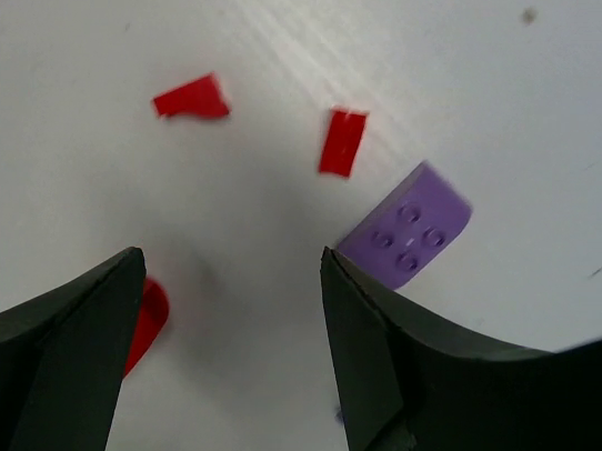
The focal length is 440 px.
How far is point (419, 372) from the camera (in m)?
0.065
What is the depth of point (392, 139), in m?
0.210
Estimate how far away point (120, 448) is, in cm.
26.2
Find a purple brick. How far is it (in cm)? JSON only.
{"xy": [423, 214], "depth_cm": 19.5}
